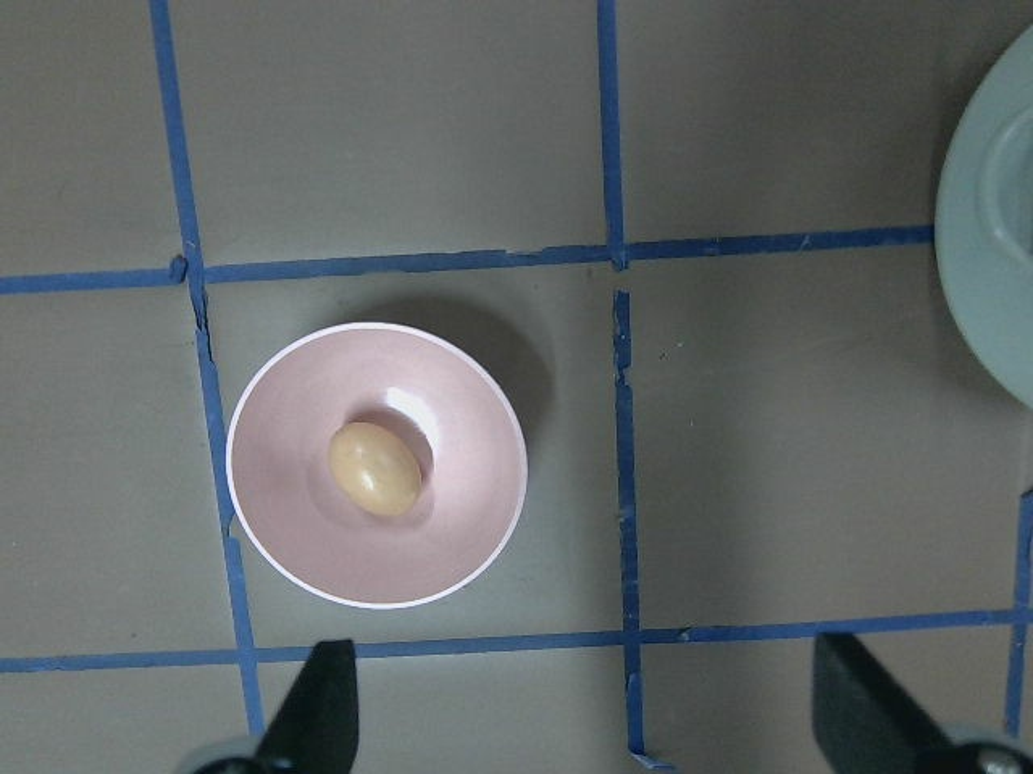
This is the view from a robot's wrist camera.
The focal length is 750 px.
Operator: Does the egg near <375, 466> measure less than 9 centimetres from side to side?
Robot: Yes
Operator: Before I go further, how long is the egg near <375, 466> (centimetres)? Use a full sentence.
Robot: End to end, the egg near <375, 466> spans about 5.8 centimetres.
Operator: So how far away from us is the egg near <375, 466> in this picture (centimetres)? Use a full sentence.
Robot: In camera coordinates, the egg near <375, 466> has a depth of 40.6 centimetres.
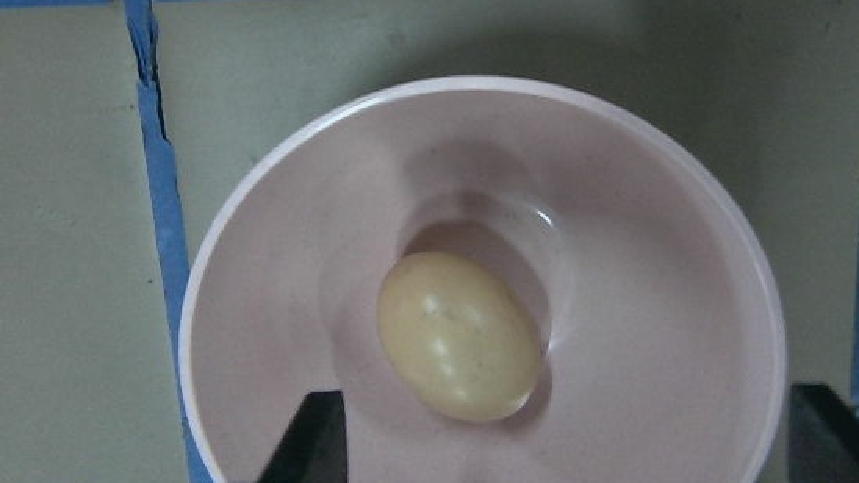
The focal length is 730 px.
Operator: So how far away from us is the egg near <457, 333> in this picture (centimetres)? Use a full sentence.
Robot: In camera coordinates, the egg near <457, 333> has a depth of 21.3 centimetres.
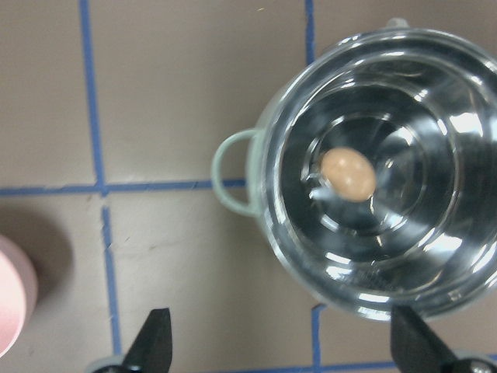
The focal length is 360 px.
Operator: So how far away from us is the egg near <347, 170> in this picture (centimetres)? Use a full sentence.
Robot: In camera coordinates, the egg near <347, 170> has a depth of 34.0 centimetres.
